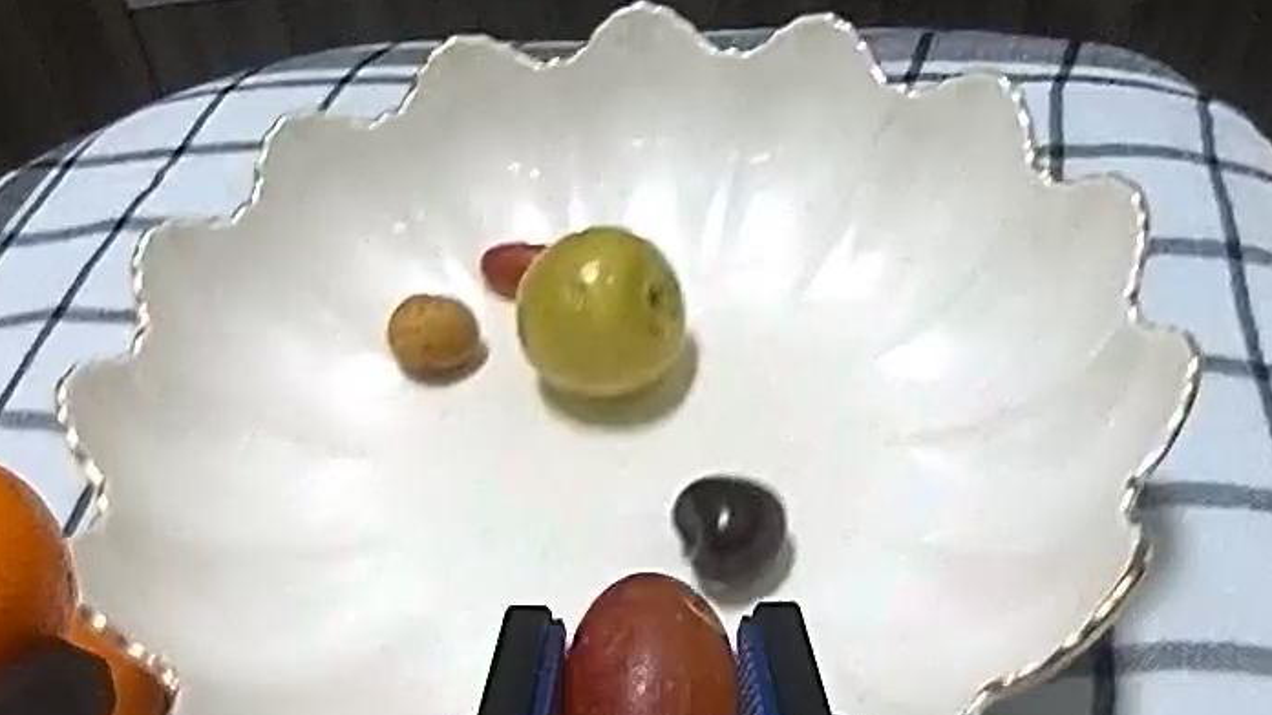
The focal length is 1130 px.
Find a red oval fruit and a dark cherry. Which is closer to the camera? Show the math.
Red oval fruit: pixel (647, 679), depth ≈ 11.0 cm
Dark cherry: pixel (728, 523), depth ≈ 26.6 cm
Depths: 11.0 < 26.6
Closer to the camera: red oval fruit
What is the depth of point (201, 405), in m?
0.305
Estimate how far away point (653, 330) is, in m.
0.307
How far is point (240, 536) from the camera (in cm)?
28.7
